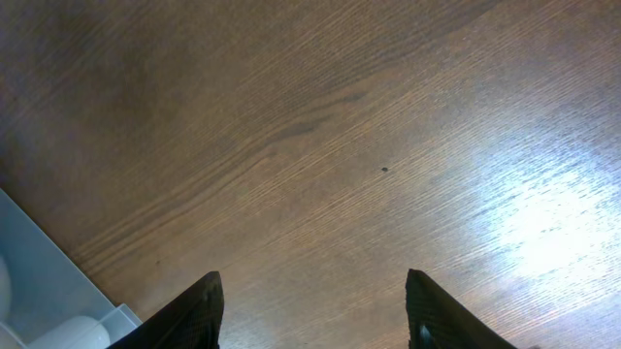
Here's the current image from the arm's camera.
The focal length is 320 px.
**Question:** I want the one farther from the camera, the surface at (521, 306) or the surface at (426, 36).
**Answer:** The surface at (521, 306)

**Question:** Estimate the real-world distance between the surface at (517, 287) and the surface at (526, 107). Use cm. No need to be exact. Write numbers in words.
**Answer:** Seventeen centimetres

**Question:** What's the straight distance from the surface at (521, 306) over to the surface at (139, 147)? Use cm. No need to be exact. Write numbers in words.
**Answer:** Forty-one centimetres

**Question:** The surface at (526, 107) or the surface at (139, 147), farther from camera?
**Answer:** The surface at (139, 147)

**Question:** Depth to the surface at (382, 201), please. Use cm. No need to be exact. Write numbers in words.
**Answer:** Thirty centimetres

